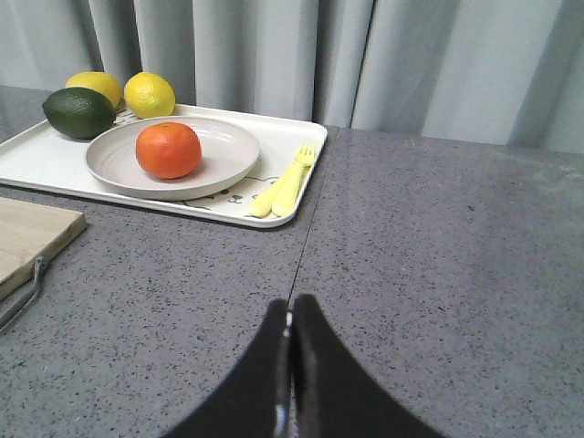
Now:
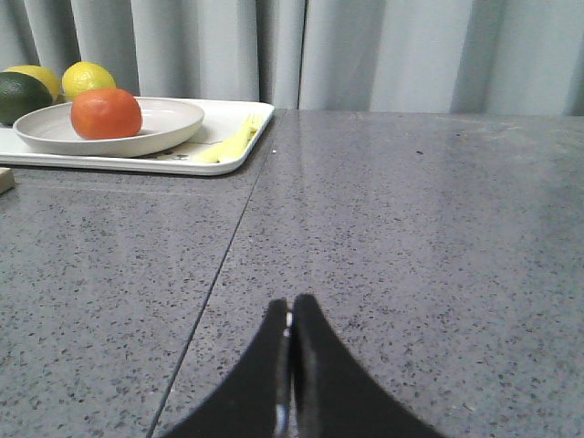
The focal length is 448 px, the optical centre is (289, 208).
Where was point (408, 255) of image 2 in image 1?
[448, 362]
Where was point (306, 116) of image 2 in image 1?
[358, 140]
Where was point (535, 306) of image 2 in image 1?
out of view
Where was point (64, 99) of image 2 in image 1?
[125, 105]
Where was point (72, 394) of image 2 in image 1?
out of view
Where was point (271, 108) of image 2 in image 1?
[324, 132]
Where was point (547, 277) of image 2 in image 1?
[578, 406]
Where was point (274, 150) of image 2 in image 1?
[324, 192]
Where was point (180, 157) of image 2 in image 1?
[235, 199]
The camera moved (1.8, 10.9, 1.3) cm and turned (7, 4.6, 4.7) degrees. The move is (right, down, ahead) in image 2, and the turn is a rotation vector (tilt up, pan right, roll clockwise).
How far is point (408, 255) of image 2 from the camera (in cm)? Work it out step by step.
Same point in image 1: (448, 362)
Lens distortion: small
With the camera's turn undone = (448, 362) rotated by (-7, -4.6, -4.7) degrees = (430, 408)
Shift in y = 408 − 255 = 153 px
Pixels from centre = 408 − 208 = 200 px
Depth = (focal length × move down − pixels from centre × move ahead) ÷ shift = (448 × 10.9 − 200 × 1.3) ÷ 153 = (4883.2 − 260) ÷ 153 = 4623.2 ÷ 153 = 30.2 cm
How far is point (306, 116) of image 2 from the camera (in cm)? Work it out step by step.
Same point in image 1: (358, 140)
Lens distortion: small
With the camera's turn undone = (358, 140) rotated by (-7, -4.6, -4.7) degrees = (318, 192)
Shift in y = 192 − 116 = 76 px
Pixels from centre = 192 − 208 = -16 px
Depth = (focal length × move down − pixels from centre × move ahead) ÷ shift = (448 × 10.9 − (-16) × 1.3) ÷ 76 = (4883.2 − (-20.8)) ÷ 76 = 4904 ÷ 76 = 64.5 cm
